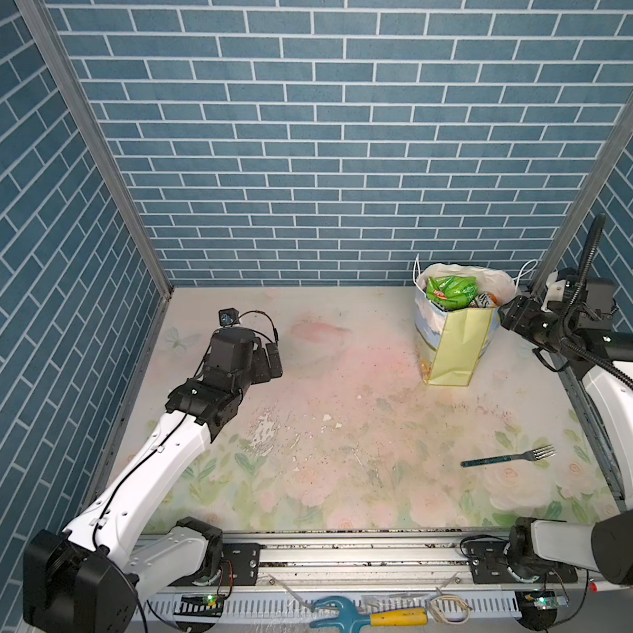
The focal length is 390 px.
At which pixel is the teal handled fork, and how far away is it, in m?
(541, 452), 0.890 m
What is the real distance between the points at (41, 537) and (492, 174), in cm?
109.8
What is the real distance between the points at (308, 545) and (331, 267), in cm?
77.0
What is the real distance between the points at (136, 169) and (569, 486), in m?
1.27
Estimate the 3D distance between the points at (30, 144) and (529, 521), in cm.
114.2
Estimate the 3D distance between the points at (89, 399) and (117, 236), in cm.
42.6
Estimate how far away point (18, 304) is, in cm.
69.6
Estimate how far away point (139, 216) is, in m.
1.08
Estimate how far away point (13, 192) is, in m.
0.69
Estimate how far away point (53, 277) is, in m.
0.79
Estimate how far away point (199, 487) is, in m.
0.85
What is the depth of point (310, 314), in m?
1.17
